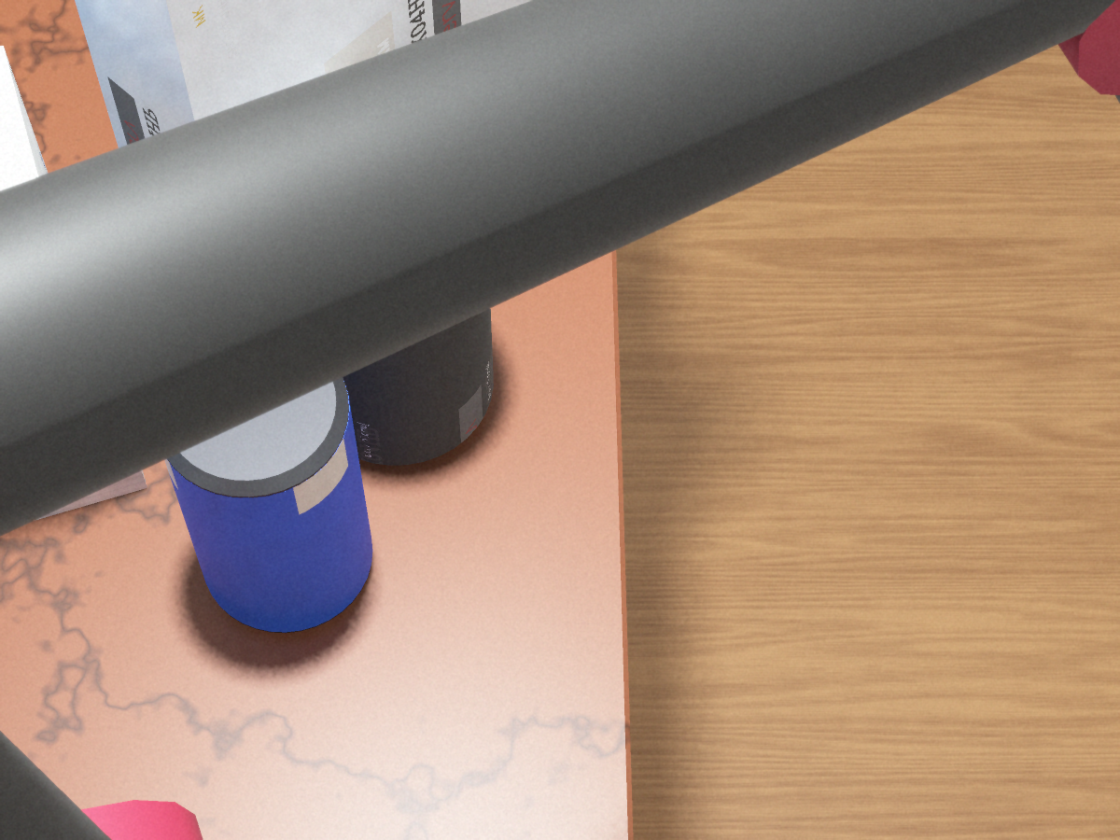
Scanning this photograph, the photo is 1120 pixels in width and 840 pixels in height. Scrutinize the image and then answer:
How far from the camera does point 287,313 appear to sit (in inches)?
14.91

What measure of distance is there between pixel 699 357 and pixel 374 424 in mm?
926

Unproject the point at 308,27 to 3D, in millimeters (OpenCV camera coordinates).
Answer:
(-86, -134, 703)

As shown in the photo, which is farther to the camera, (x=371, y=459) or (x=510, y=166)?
(x=371, y=459)

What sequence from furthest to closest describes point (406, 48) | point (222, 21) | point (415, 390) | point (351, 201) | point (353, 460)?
1. point (415, 390)
2. point (353, 460)
3. point (222, 21)
4. point (406, 48)
5. point (351, 201)

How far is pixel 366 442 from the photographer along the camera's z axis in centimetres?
80.6

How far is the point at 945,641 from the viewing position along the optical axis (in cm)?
157.5

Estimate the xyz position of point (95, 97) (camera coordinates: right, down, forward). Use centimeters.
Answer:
(-20.6, -14.3, 91.5)

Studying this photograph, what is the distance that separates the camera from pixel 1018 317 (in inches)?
67.64

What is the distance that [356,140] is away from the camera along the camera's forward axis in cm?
39.2

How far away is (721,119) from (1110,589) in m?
1.23

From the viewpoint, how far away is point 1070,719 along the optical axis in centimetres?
154.5

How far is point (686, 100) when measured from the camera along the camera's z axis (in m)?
0.44

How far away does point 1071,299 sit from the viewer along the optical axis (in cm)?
172.7

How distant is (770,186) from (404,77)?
1396 mm

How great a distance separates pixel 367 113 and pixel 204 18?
0.28 meters

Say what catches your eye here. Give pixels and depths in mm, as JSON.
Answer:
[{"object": "can", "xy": [280, 513], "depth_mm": 701}]

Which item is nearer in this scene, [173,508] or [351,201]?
[351,201]
